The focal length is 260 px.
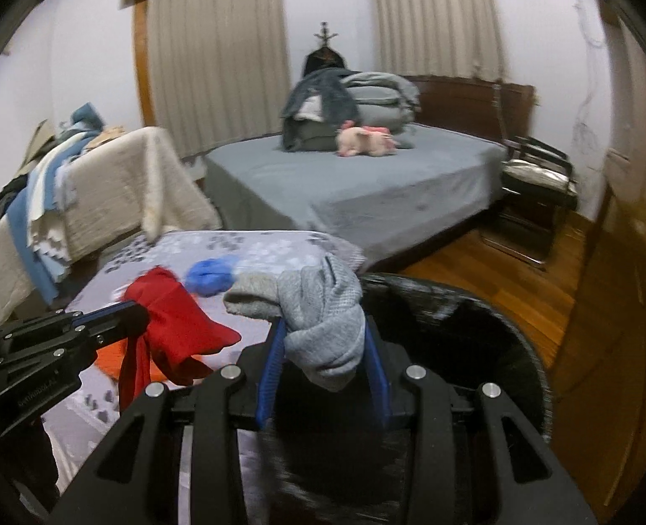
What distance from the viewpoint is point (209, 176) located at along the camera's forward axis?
186.0 cm

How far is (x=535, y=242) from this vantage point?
122.6 cm

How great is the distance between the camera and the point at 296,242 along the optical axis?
0.49 m

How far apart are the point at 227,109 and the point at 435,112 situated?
6.783ft

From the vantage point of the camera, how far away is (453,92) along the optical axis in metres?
1.77

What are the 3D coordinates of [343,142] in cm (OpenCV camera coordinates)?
(10.5, -60.8, 120.9)

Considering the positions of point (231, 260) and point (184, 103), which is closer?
point (231, 260)

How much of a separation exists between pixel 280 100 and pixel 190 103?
0.97 m

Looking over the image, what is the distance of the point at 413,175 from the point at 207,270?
0.89 meters

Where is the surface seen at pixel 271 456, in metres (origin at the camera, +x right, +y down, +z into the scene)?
(-0.044, 0.163, 0.168)

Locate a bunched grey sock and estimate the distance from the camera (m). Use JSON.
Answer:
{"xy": [322, 322], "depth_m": 0.104}

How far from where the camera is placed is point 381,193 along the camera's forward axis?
2.889 ft

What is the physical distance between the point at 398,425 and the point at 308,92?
5.204 ft

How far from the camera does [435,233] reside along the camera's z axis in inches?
44.35

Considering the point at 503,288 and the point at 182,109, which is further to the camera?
the point at 182,109

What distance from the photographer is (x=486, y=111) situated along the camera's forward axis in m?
1.58

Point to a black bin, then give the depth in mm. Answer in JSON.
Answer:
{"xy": [468, 322], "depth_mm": 305}

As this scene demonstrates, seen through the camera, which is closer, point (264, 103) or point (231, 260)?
point (231, 260)

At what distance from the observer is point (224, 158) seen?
1.59 m
